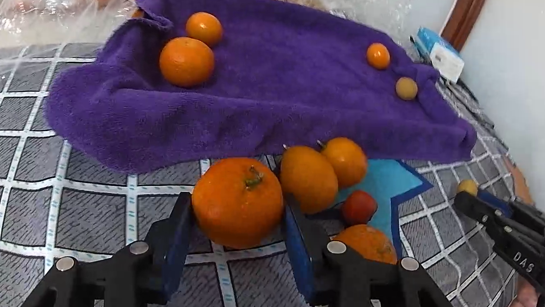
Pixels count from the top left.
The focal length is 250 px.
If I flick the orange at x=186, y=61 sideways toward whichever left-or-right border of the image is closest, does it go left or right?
Left
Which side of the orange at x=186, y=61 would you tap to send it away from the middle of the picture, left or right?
Right
